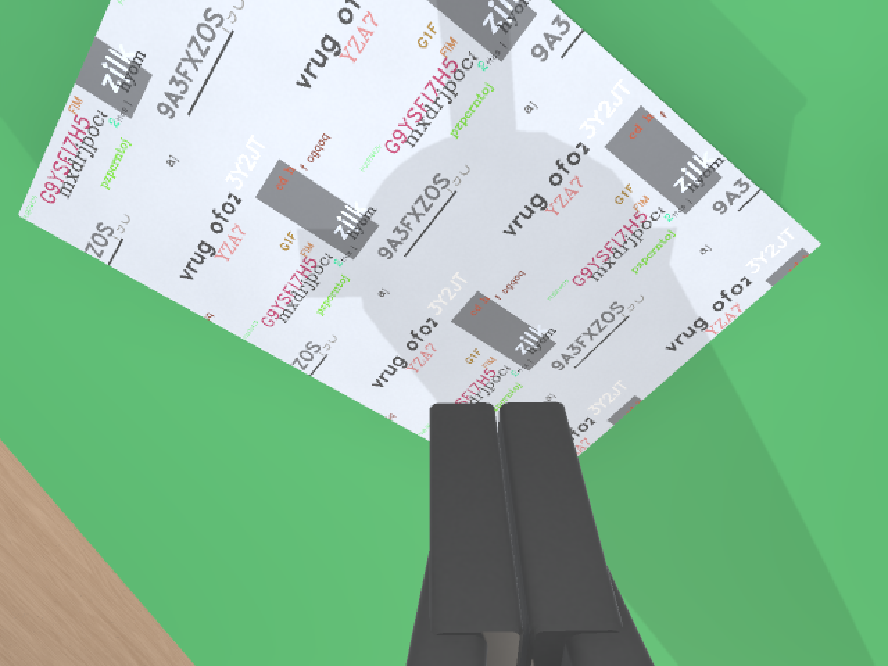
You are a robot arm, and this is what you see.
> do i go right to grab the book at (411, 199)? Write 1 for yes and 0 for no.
0
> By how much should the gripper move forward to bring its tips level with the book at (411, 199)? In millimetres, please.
79 mm
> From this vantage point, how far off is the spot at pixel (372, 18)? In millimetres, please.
144 mm
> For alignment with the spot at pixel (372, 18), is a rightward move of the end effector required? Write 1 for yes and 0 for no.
0
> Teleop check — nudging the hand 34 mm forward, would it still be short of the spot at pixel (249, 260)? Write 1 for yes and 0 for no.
1
